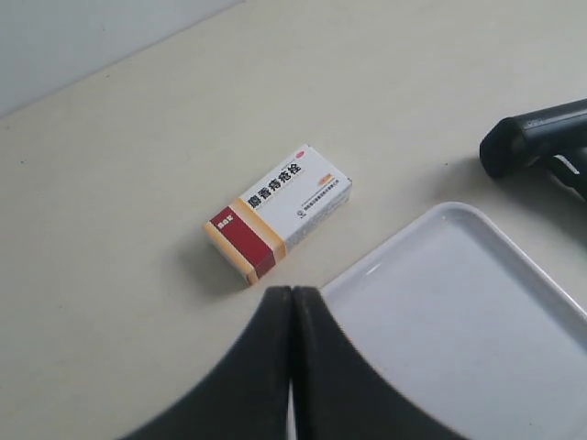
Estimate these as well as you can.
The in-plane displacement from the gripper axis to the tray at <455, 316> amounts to 13.0 cm to the right and 14.4 cm down.
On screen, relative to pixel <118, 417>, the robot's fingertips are higher.
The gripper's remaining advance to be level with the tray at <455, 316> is 20.8 cm.
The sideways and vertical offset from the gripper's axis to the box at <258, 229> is 3.0 cm to the left and 8.3 cm down.
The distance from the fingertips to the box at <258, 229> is 25.7 cm.
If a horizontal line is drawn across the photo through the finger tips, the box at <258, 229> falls above it.
